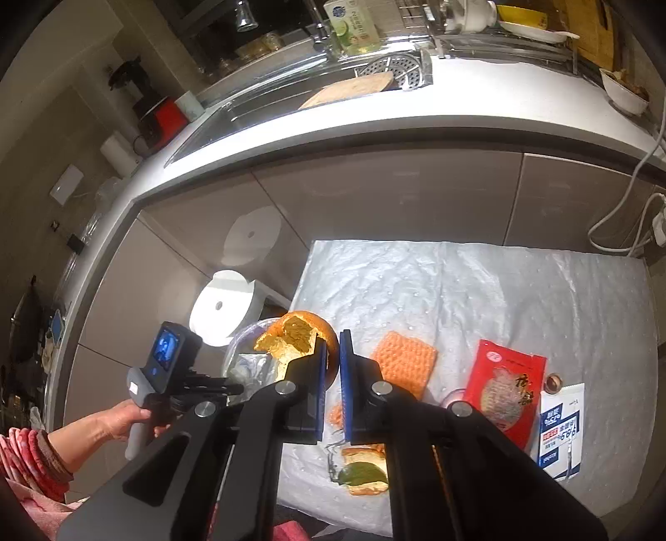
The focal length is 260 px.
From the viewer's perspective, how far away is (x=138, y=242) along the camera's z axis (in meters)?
0.664

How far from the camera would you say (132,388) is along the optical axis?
8.91 inches

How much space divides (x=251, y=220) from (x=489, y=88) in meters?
0.563

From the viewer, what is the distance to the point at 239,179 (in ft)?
1.509

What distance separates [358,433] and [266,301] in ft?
2.961

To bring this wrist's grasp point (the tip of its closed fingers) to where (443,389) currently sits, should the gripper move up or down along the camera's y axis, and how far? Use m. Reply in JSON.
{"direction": "down", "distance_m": 0.091}

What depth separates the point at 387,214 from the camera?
0.448 meters

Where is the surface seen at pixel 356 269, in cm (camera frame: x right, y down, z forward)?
(3.4, -0.7, 36.6)

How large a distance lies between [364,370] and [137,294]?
0.881 m

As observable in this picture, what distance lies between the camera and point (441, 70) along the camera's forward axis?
33.0 cm

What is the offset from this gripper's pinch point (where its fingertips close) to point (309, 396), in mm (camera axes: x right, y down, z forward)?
(-9, 3, -53)

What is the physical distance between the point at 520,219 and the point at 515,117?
192 millimetres

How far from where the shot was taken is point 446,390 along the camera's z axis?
241 millimetres

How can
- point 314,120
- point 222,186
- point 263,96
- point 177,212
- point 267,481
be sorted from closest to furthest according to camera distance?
point 267,481 → point 314,120 → point 222,186 → point 177,212 → point 263,96

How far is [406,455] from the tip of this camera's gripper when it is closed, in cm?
8.3

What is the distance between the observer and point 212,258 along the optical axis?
0.870 m

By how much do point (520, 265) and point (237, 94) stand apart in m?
1.053

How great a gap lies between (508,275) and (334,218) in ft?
1.106

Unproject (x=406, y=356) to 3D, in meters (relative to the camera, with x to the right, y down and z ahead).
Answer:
(0.081, 0.090, 0.264)

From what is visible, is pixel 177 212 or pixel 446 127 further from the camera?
pixel 177 212

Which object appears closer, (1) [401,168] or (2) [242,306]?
(1) [401,168]

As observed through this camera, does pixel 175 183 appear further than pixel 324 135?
Yes

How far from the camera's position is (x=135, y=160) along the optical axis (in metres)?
0.885

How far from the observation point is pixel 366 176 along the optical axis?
15.06 inches

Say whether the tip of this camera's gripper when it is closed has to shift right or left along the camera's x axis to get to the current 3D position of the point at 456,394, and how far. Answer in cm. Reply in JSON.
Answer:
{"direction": "right", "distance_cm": 13.2}

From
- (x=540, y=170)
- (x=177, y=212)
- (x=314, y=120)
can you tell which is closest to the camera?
(x=540, y=170)

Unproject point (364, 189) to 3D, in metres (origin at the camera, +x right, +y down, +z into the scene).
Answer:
(0.053, -0.140, 0.410)
